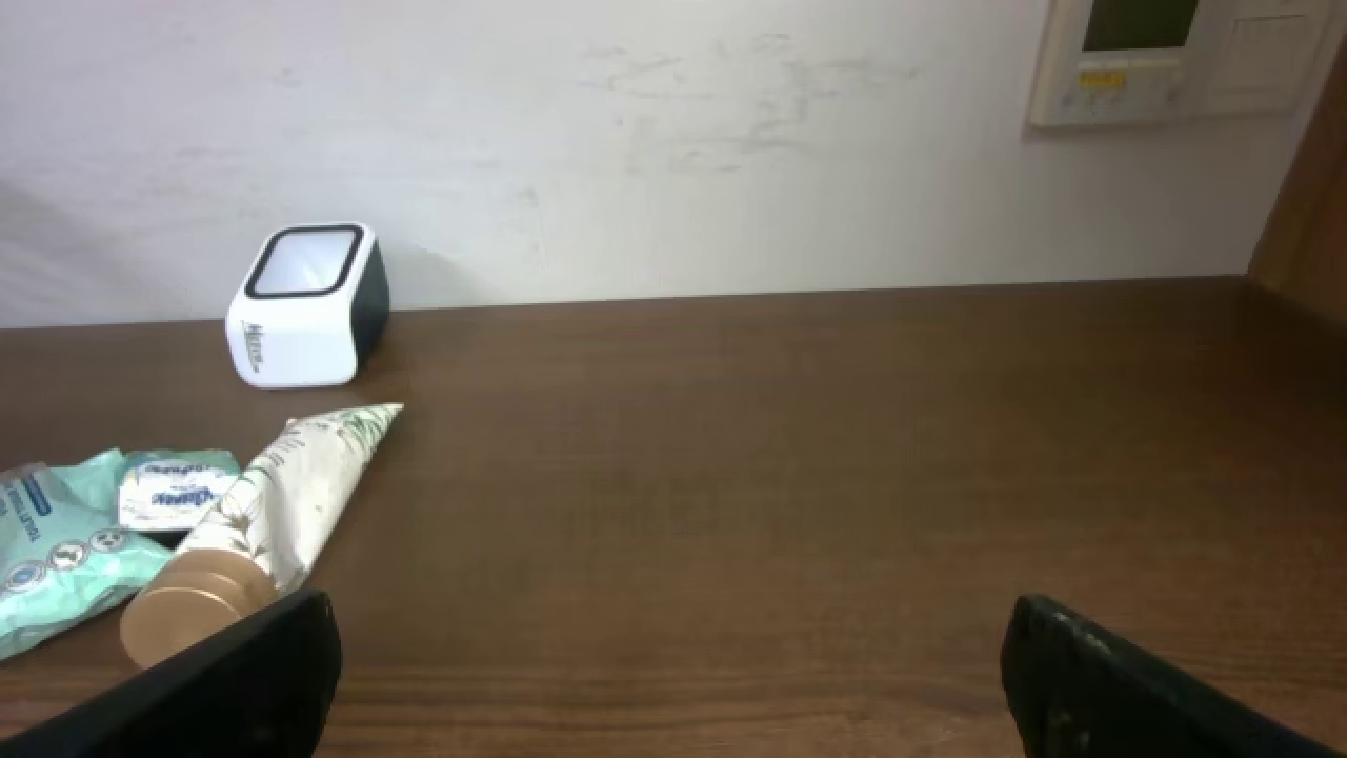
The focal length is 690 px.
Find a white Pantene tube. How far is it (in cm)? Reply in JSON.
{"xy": [249, 550], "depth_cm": 30.2}
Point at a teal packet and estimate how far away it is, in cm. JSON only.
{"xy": [76, 565], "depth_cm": 29.8}
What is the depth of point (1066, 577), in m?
0.324
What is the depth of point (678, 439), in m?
0.436
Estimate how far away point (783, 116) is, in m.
0.560
